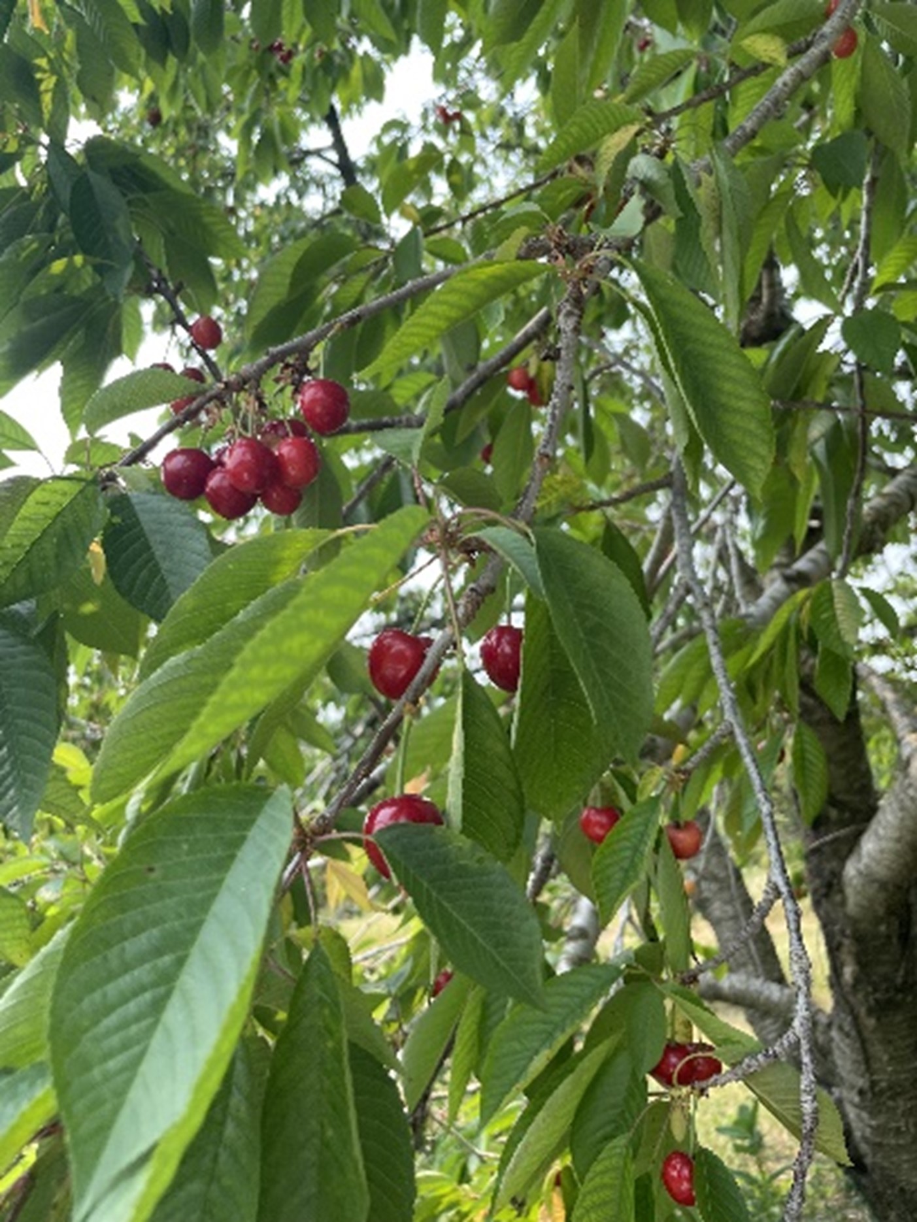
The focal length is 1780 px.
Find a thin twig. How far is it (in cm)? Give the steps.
Location: (860, 379)
Opposite edges: (845, 573), (874, 148)
Size in pixels = √((874 − 845)² + (573 − 148)²) = 426 px
Physical size ≈ 25.1 cm
Distance from the camera = focal length × physical size ÷ size in pixels = 1780 × 25.1 ÷ 426 = 104.9 cm
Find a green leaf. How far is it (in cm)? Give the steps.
Location: (247, 660)
Opposite edges: (93, 785), (425, 518)
Size in pixels = √((425 − 93)² + (785 − 518)²) = 426 px
Physical size ≈ 10.4 cm
Distance from the camera = focal length × physical size ÷ size in pixels = 1780 × 10.4 ÷ 426 = 43.5 cm
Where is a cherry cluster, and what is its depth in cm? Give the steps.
Location: (259, 455)
Opposite edges: (171, 494), (348, 398)
Size in pixels = √((348 − 171)² + (494 − 398)²) = 201 px
Physical size ≈ 9.0 cm
Distance from the camera = focal length × physical size ÷ size in pixels = 1780 × 9.0 ÷ 201 = 79.7 cm
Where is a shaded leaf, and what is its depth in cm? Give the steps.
Location: (710, 378)
Opposite edges: (644, 263), (765, 478)
Size in pixels = √((765 − 644)² + (478 − 263)²) = 247 px
Physical size ≈ 8.5 cm
Distance from the camera = focal length × physical size ÷ size in pixels = 1780 × 8.5 ÷ 247 = 61.3 cm
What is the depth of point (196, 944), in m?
0.41
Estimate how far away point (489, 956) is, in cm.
48.6
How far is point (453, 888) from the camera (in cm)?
49.1
